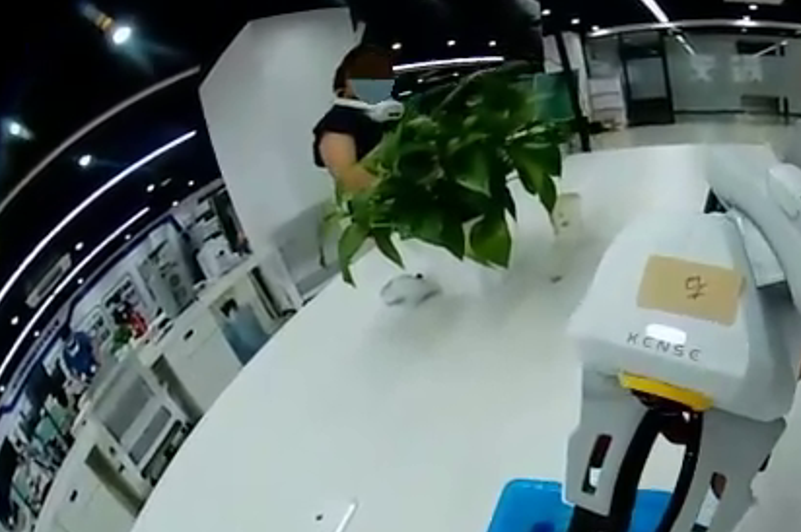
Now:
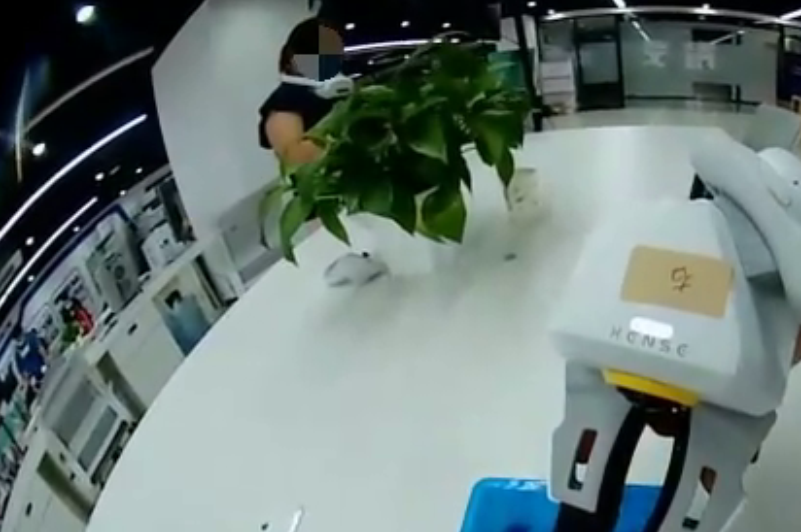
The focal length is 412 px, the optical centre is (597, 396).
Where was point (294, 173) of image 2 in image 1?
[350, 200]
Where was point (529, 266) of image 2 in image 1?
[573, 288]
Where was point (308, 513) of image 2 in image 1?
[360, 507]
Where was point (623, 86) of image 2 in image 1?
[671, 101]
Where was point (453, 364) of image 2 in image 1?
[498, 379]
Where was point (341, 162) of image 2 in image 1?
[393, 191]
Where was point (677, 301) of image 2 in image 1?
moved
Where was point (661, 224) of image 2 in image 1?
moved
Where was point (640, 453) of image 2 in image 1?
[653, 459]
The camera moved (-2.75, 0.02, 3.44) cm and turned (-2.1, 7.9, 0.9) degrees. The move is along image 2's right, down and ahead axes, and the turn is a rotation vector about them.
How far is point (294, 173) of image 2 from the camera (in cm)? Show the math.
Same point in image 1: (350, 200)
Lens distortion: too large to triangulate
Depth by eye ≈ 35.5 cm
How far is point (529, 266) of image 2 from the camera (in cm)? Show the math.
Same point in image 1: (573, 288)
Lens distortion: small
With the camera's turn undone = (573, 288) rotated by (2.1, -7.9, -0.9) degrees = (513, 270)
Disparity in x = 513 - 529 = -16 px
Pixels from centre = 513 - 597 = -84 px
Depth = (focal length · move right - pixels from centre · move ahead) / disparity = (412 · (-2.75) - (-84) · 3.44) / (-16) = (-1133 - (-288.96)) / (-16) = -844.04 / (-16) = 52.8 cm
